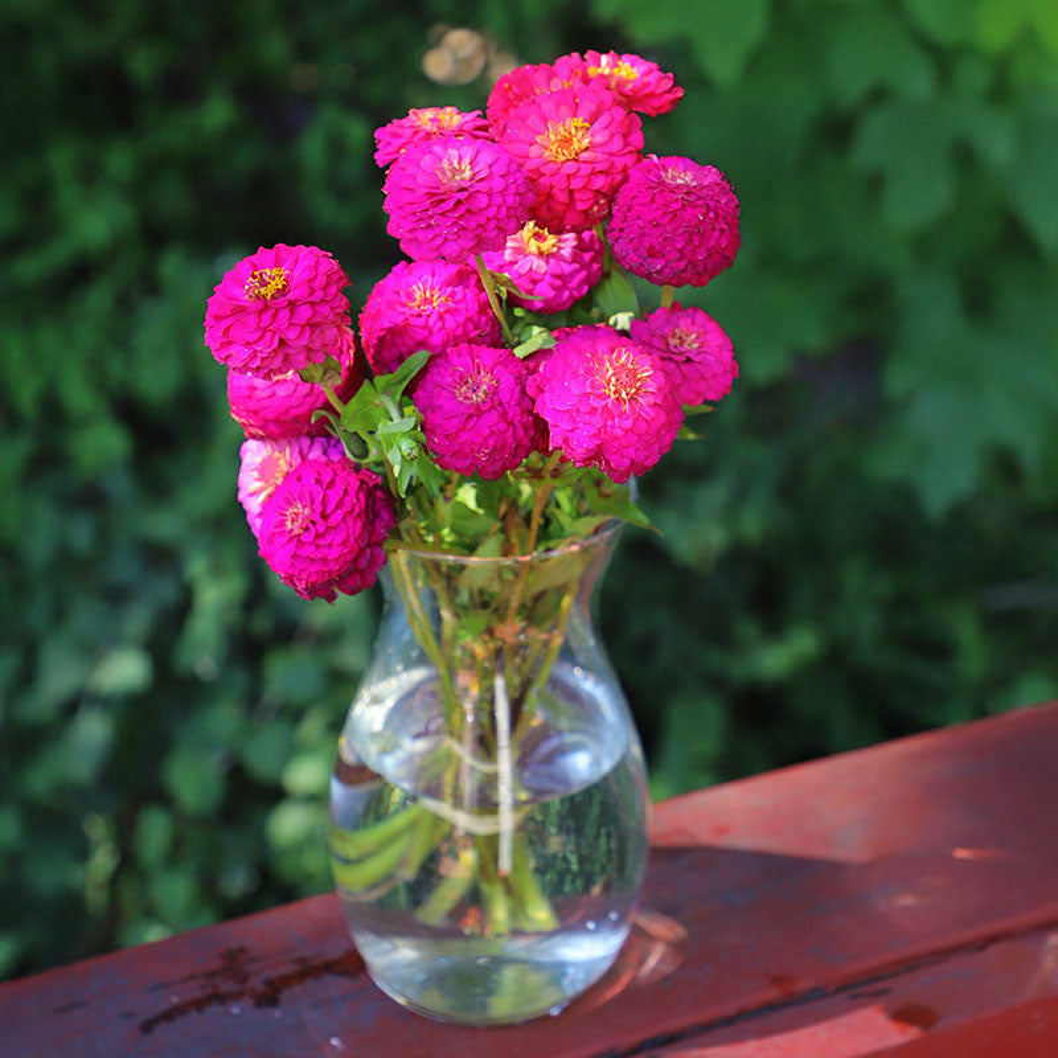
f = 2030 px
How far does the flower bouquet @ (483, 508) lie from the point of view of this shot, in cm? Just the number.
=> 84.8
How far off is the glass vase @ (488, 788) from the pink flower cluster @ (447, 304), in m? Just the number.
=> 0.232
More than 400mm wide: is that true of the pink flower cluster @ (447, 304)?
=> No.
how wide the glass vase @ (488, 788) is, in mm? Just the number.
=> 141
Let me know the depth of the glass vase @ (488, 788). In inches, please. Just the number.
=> 36.1
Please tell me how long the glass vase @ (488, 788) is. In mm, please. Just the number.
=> 212
